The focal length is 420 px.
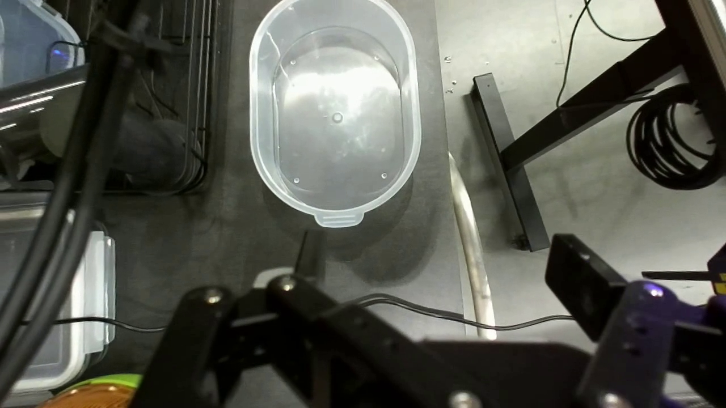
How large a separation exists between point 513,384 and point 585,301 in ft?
0.22

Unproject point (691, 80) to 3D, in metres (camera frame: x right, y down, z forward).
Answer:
(0.365, -0.139, 0.465)

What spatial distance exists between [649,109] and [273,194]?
0.57 metres

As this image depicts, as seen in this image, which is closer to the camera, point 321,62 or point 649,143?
point 321,62

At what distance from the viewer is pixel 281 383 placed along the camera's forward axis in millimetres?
461

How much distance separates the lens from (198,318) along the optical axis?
9.8 centimetres

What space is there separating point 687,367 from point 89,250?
0.50 meters

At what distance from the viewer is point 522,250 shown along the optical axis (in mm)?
1398

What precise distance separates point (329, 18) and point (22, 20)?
0.32 metres

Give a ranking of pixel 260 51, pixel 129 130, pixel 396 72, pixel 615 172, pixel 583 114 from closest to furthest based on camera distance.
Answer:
pixel 129 130 < pixel 260 51 < pixel 396 72 < pixel 583 114 < pixel 615 172

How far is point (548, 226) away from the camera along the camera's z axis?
1441 millimetres

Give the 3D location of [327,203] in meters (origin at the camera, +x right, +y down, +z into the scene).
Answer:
(-0.043, -0.002, 0.489)

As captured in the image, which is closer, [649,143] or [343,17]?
[343,17]

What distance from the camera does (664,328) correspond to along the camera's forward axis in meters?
0.09

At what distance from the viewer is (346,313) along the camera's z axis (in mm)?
95

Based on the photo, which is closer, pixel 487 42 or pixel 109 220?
pixel 109 220

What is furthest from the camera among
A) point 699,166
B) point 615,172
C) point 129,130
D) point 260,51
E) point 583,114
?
point 615,172

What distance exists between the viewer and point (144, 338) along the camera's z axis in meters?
0.47

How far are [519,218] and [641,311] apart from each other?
1.35m

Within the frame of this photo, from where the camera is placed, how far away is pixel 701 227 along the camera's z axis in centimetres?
142.9

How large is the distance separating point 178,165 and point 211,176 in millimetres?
75

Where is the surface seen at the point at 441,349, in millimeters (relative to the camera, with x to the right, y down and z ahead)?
(17, 31, 90)

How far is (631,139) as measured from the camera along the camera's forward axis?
2.243ft
